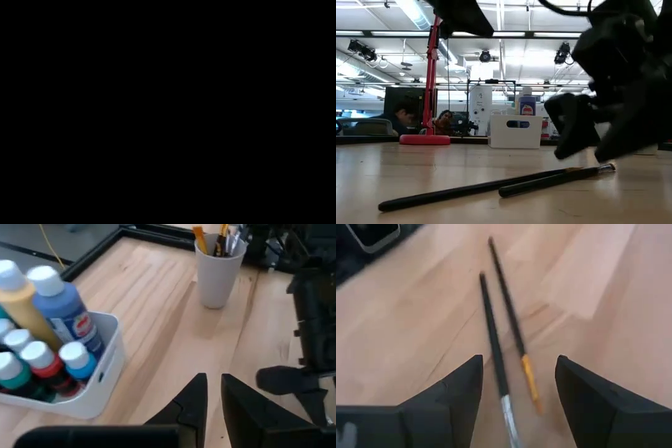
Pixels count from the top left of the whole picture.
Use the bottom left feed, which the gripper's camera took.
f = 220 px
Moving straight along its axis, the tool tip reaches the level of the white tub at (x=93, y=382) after 13 centimetres.
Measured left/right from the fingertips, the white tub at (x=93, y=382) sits 13 centimetres left.
